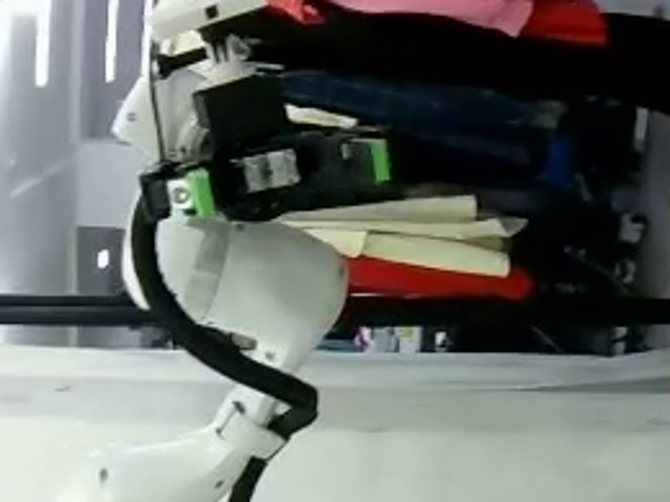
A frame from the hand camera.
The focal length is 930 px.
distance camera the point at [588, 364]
The depth is 236.4 cm.

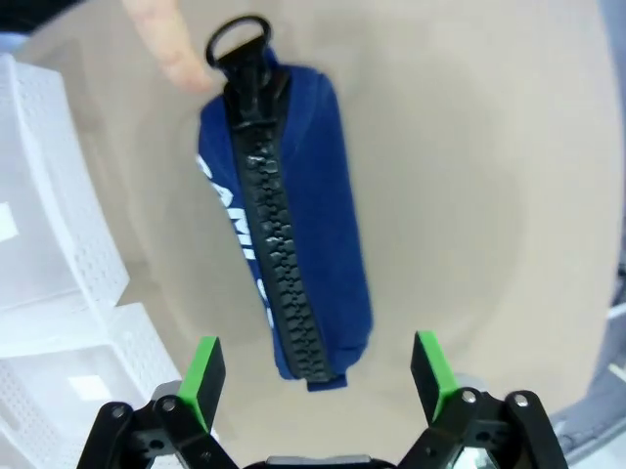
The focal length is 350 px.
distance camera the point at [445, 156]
The depth is 25.5 cm.

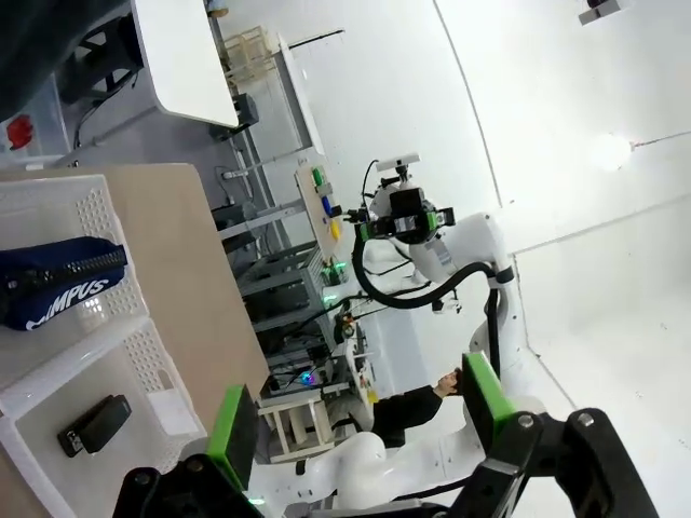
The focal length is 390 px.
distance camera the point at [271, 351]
The depth is 266.2 cm.

